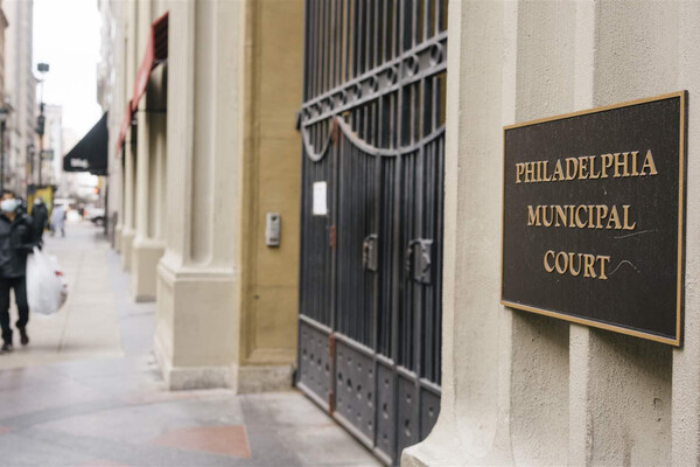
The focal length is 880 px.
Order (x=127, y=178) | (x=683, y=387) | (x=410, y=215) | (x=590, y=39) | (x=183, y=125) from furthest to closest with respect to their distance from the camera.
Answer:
1. (x=127, y=178)
2. (x=183, y=125)
3. (x=410, y=215)
4. (x=590, y=39)
5. (x=683, y=387)

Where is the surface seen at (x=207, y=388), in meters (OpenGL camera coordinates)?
(-1.44, -1.55, -8.87)

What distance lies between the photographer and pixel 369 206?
6.58 m

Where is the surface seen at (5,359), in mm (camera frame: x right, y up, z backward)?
(-4121, -1499, -10547)

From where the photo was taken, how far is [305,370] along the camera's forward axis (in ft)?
27.3

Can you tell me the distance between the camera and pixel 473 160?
4.21m

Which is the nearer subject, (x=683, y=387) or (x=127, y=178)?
(x=683, y=387)

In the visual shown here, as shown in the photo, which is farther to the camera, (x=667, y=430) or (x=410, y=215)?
(x=410, y=215)

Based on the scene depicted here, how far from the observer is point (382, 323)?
248 inches

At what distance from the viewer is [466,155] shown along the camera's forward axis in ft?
13.8

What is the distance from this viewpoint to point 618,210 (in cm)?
310

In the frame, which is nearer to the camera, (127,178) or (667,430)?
(667,430)

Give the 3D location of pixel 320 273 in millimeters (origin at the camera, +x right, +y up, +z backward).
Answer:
(-266, -360, -7883)

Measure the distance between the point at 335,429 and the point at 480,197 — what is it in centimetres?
361

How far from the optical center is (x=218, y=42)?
911 centimetres

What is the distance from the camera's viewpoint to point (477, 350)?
4.25 m

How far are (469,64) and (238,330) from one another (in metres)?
5.01

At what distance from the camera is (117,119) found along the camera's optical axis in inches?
1191

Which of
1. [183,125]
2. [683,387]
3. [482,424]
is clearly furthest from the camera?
[183,125]

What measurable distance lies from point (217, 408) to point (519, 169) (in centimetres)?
504

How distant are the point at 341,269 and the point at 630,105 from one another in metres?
4.43

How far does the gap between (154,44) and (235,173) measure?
4.02m

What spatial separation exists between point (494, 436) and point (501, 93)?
160 centimetres
